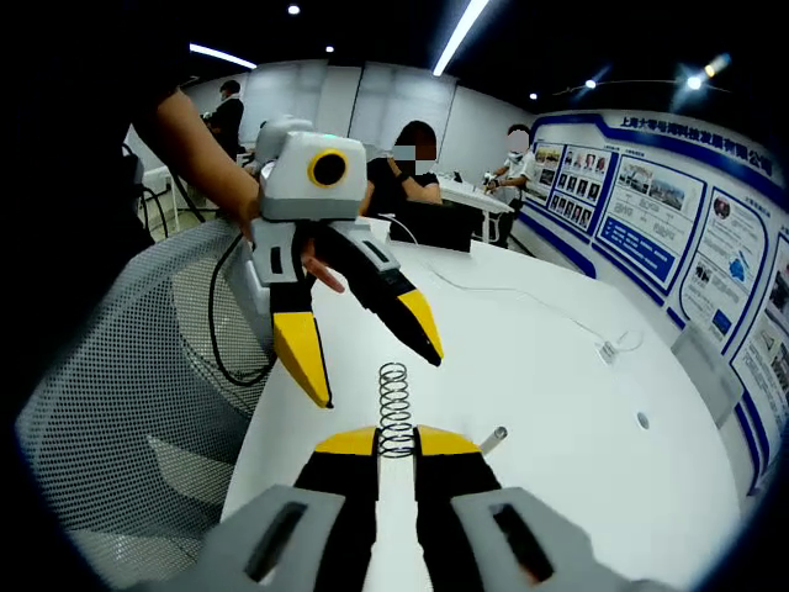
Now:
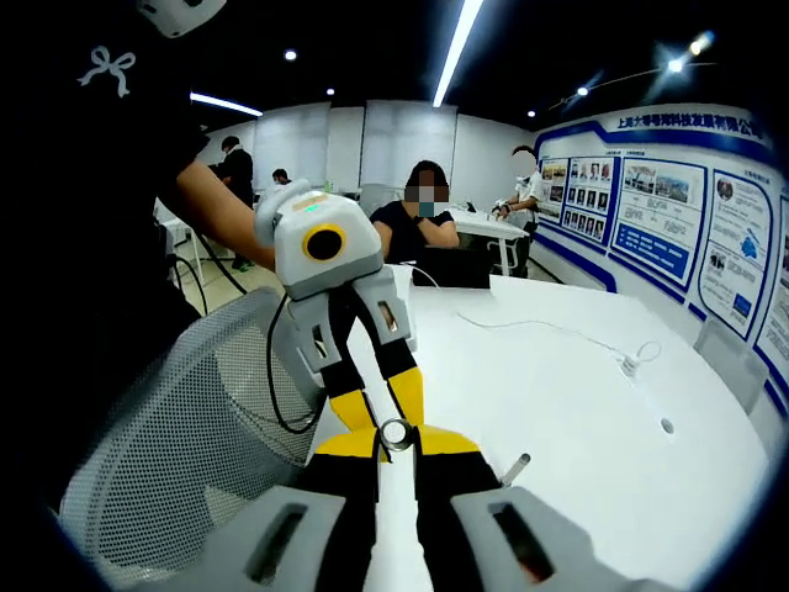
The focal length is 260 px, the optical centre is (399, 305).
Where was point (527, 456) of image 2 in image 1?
[503, 430]
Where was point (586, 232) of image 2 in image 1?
[572, 219]
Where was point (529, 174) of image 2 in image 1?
[522, 153]
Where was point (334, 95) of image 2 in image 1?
[333, 53]
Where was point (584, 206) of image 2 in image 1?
[574, 194]
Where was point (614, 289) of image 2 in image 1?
[594, 277]
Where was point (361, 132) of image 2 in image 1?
[356, 92]
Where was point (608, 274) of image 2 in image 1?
[589, 263]
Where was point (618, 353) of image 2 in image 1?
[598, 337]
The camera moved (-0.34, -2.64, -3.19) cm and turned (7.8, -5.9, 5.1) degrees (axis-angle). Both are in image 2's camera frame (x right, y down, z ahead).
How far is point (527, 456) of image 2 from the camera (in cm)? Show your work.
In image 1: (503, 430)
Lens distortion: too large to triangulate
Depth: about 19.8 cm
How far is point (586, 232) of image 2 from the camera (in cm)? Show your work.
In image 1: (572, 219)
Lens distortion: too large to triangulate
Depth: about 256.0 cm
